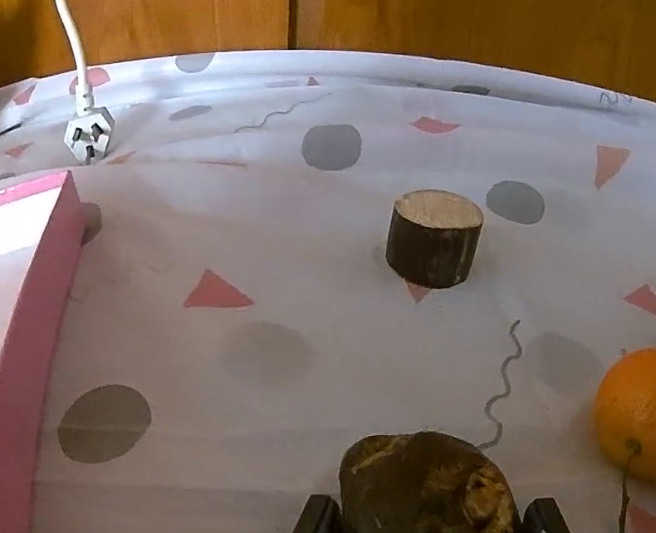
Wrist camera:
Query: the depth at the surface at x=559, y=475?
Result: around 121 millimetres
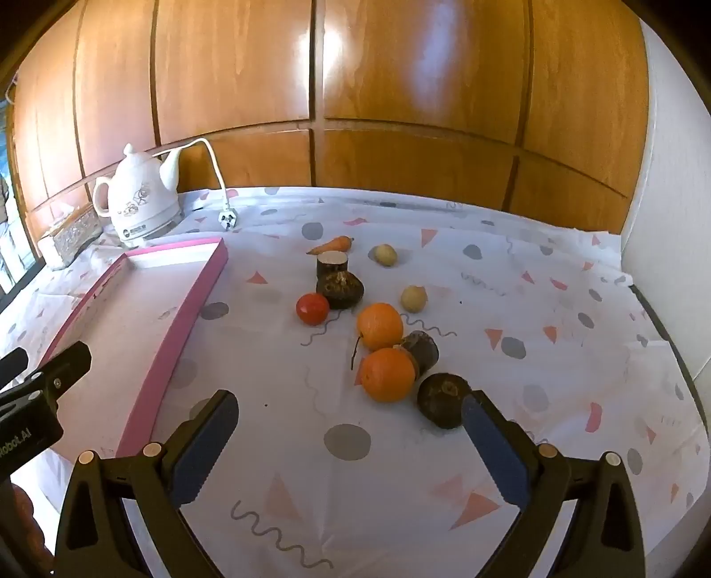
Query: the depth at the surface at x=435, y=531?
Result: around 114 millimetres
